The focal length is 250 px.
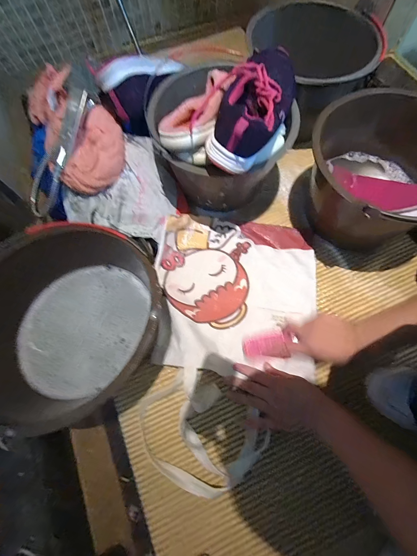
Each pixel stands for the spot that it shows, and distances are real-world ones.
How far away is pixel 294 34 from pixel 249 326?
0.679 meters

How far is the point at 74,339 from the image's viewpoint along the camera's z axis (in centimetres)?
42.1

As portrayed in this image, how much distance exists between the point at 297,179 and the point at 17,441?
2.476 ft

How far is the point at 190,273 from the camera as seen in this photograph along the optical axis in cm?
54.1

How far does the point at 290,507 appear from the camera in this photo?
411mm

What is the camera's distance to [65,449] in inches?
17.34

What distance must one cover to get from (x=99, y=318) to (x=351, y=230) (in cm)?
55.6

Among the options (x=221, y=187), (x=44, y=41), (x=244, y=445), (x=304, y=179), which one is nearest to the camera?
(x=244, y=445)

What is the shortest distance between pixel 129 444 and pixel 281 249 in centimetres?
46.9

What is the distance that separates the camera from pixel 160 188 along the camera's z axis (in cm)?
54.2

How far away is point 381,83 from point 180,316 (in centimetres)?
70.0

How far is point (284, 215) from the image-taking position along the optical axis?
580 millimetres

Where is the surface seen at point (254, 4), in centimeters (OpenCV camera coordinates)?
(15.2, -90.0, 83.0)

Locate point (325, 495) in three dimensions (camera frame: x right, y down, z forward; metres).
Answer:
(0.193, 0.358, 0.415)

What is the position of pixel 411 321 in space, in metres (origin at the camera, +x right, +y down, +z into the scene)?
(0.289, 0.062, 0.359)

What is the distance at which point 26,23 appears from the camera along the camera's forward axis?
70.2 centimetres

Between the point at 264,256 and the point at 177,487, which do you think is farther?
the point at 264,256

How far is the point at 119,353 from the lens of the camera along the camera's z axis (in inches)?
15.97

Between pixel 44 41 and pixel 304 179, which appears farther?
pixel 44 41

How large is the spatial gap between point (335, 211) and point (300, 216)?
74mm

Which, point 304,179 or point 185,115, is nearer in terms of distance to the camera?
point 185,115

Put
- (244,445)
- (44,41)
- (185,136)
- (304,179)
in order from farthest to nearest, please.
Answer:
1. (44,41)
2. (304,179)
3. (244,445)
4. (185,136)

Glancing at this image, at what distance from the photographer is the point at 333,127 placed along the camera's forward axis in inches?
23.09
